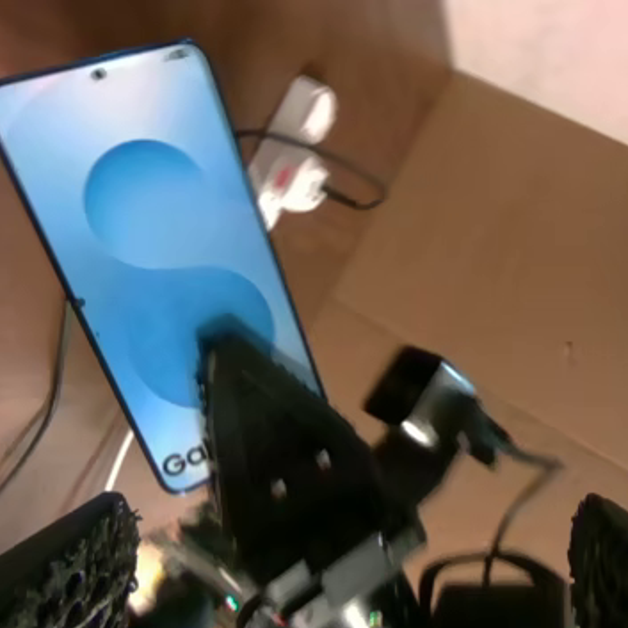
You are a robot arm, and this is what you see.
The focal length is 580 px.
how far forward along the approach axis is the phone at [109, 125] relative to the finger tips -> 13.2 cm
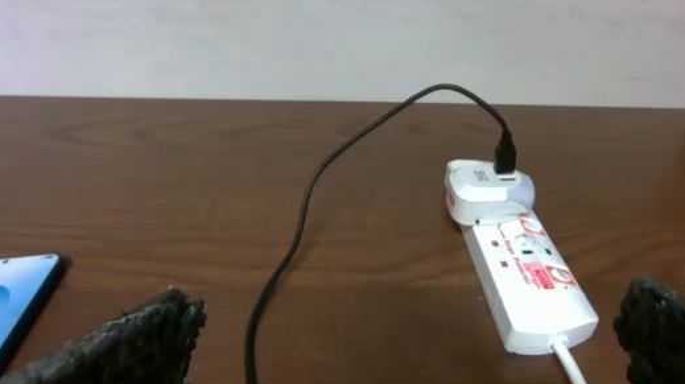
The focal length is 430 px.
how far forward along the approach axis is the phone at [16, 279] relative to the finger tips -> 16.6 cm
